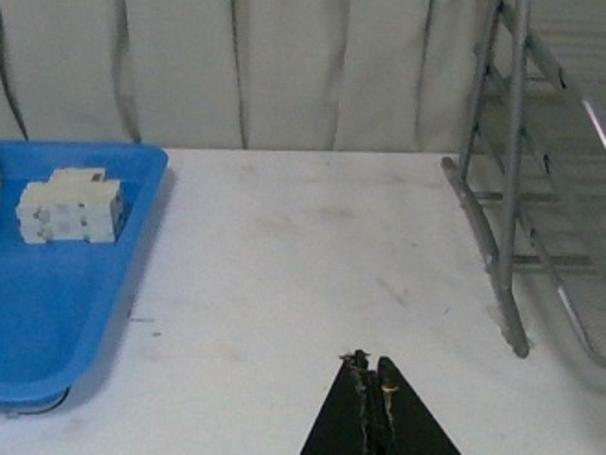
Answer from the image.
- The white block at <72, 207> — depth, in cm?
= 58.2
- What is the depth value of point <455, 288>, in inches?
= 22.3
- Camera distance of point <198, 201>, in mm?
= 667
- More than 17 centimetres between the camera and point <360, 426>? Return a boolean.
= False
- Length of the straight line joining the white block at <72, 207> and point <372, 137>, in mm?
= 307
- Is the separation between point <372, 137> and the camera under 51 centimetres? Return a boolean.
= False
